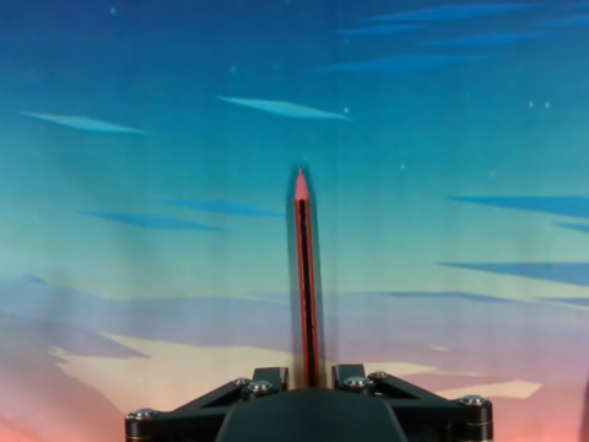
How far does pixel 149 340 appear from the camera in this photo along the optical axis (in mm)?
285

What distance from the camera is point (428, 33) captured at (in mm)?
285

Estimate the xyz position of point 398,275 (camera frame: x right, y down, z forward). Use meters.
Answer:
(0.054, 0.028, 0.285)

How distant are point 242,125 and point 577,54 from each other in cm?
17.7

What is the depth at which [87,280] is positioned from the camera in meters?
0.285

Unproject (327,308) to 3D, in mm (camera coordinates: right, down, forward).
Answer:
(17, 45, 286)

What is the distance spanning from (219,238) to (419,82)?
131 mm

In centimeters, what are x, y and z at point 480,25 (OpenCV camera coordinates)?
(9.6, -10.1, 28.5)

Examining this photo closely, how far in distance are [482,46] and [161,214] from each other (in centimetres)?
18.7

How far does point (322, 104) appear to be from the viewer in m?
0.285

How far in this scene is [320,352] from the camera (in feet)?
0.937

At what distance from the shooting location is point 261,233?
28.6cm

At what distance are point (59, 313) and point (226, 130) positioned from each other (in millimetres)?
125

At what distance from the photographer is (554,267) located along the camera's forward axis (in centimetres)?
28.5

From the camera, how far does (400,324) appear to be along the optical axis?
28.5 cm

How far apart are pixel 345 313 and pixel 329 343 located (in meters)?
0.017

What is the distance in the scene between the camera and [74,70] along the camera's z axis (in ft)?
0.938

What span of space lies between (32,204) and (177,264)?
0.078 metres
